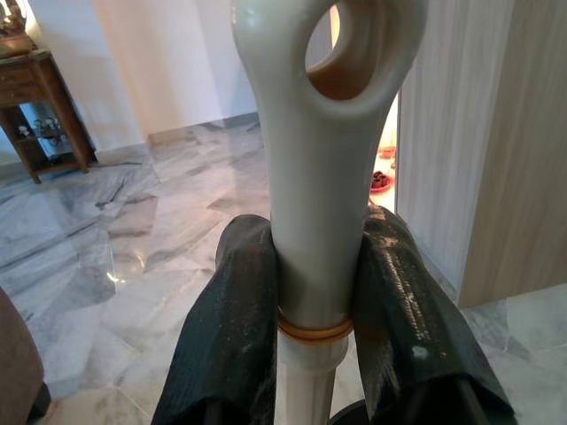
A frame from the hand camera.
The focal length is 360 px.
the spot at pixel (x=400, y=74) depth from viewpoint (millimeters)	62
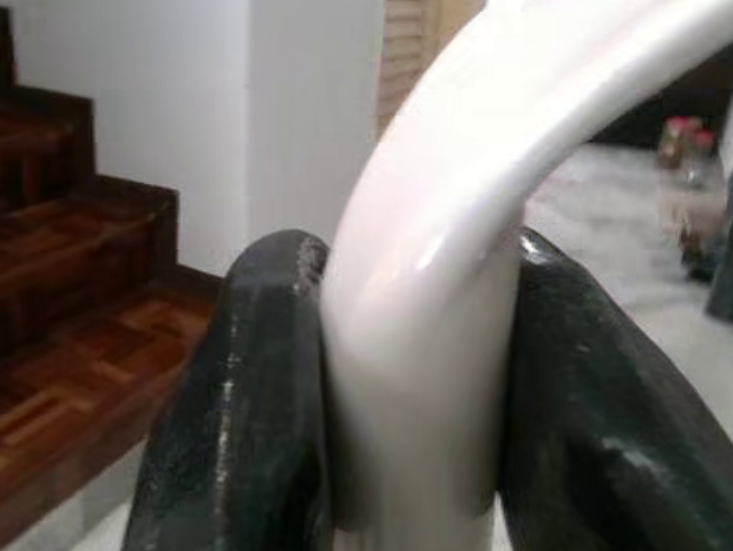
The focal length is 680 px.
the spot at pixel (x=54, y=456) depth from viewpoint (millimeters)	923
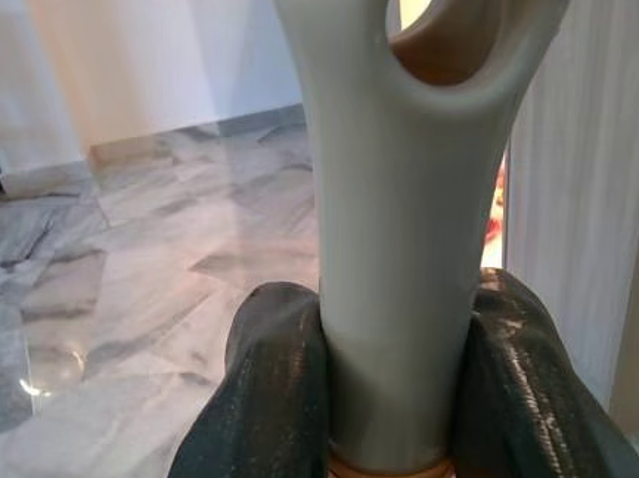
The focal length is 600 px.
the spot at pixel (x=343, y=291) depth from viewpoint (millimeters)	74
